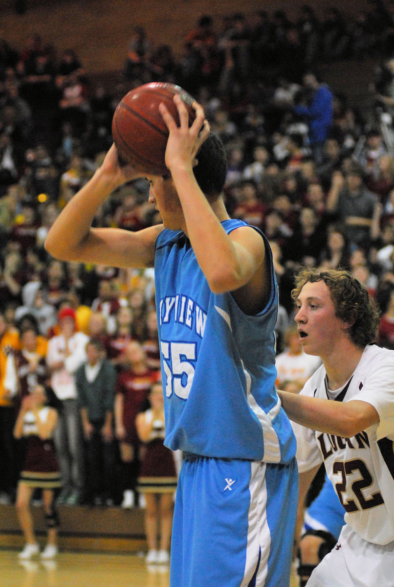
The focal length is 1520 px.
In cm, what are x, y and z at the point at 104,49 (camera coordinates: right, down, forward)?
(-211, -560, 3487)

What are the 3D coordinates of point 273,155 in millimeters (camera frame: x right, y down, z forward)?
(1147, -2083, 22937)

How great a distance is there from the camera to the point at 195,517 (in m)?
4.42

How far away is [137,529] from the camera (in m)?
15.8

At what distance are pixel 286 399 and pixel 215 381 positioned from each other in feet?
1.94

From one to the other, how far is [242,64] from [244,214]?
10733 millimetres

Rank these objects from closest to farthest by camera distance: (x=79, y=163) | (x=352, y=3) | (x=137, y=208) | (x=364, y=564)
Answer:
(x=364, y=564), (x=137, y=208), (x=79, y=163), (x=352, y=3)

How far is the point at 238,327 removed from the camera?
4.43 metres

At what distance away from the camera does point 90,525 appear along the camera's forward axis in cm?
1612

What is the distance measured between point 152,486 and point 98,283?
5352mm

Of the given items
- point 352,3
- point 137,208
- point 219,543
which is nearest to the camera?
point 219,543

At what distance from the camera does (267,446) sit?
4.46m

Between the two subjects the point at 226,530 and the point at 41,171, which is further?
the point at 41,171

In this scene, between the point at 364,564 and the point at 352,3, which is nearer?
the point at 364,564

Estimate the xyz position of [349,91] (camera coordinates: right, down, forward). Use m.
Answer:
(2.82, -3.73, 28.03)

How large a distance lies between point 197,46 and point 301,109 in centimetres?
674

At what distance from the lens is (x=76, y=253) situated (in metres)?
4.96

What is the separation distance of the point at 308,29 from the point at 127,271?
10442 mm

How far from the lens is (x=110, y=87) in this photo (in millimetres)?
33531

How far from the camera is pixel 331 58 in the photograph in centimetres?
2828

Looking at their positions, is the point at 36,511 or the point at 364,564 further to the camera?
the point at 36,511

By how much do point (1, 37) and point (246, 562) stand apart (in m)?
33.6

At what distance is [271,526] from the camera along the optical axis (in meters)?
4.47
